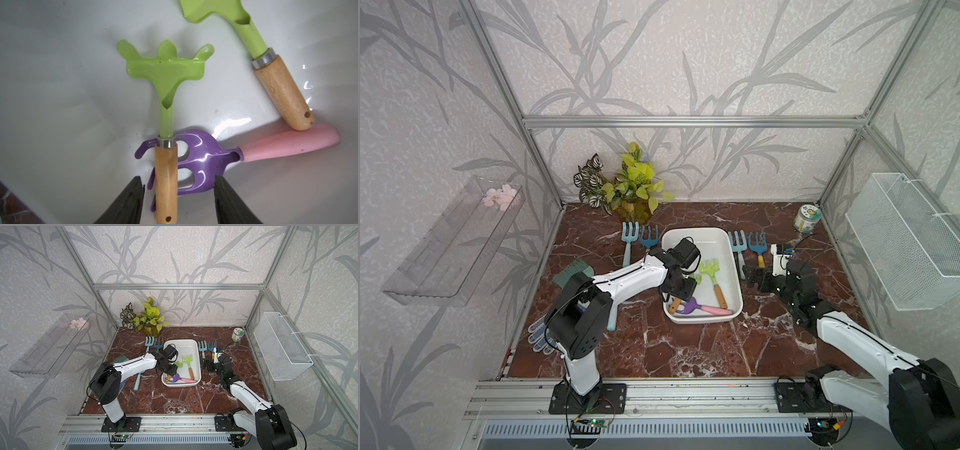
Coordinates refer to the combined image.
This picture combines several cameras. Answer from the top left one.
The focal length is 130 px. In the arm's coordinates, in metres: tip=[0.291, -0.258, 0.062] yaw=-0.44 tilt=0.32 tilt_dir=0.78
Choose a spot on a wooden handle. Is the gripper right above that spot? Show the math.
Wooden handle: pixel (166, 174)
Spot straight below the gripper: (175, 164)
Gap right in the picture ≈ -0.008 m
Gap up in the picture ≈ -0.008 m
Picture right, in the arm's axes = (cos(yaw), sin(yaw)) = (cos(-0.44), sin(-0.44)) = (0.905, -0.426)
Picture up, in the arm's axes = (-sin(yaw), cos(yaw)) = (0.426, 0.905)
Move = gap right × picture right + gap up × picture up = -0.008 × (0.905, -0.426) + (-0.008) × (0.426, 0.905) = (-0.011, -0.004) m
Goal = tip + move = (0.291, -0.258) + (-0.011, -0.004) = (0.280, -0.262) m
Length of the move = √((-0.011)² + (-0.004)²) = 0.012 m
Lined up (within 0.02 m)? 0.012 < 0.02, so yes
